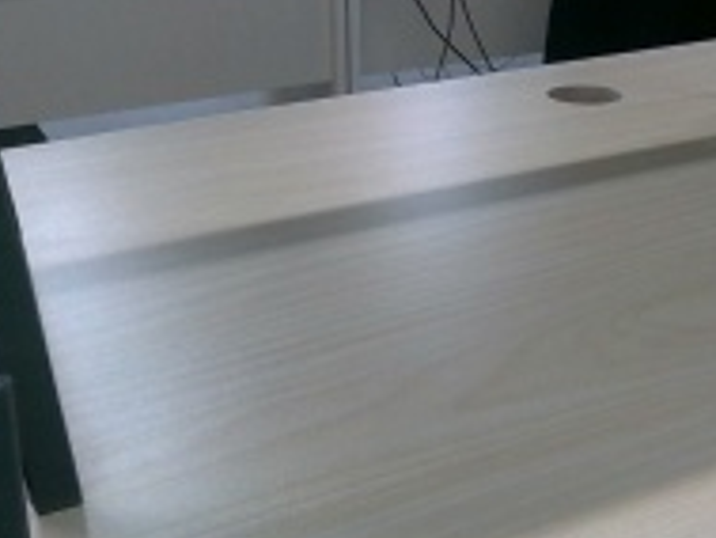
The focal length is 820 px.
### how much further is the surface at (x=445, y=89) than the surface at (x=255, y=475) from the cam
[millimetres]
409 mm

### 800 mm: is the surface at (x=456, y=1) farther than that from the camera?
yep

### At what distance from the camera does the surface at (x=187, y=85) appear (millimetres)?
1671 mm

